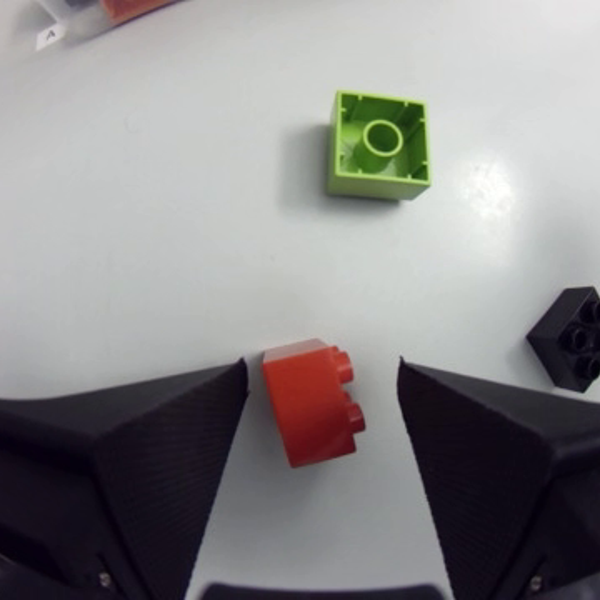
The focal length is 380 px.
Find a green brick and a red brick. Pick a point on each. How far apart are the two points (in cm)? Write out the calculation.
Green brick: at (380, 145), depth ≈ 12.5 cm
Red brick: at (310, 407), depth ≈ 9.6 cm
Gap across the image ≈ 8.3 cm
Depth gap = 12.5 - 9.6 = 2.9 cm
Distance = √(gap across the image² + depth gap²) = √(8.3² + 2.9²) = 8.8 cm
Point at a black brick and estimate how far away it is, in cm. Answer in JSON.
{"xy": [574, 340], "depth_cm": 11.9}
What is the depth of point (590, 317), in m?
0.12
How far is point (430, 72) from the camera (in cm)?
14.5
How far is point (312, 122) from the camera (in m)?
0.14
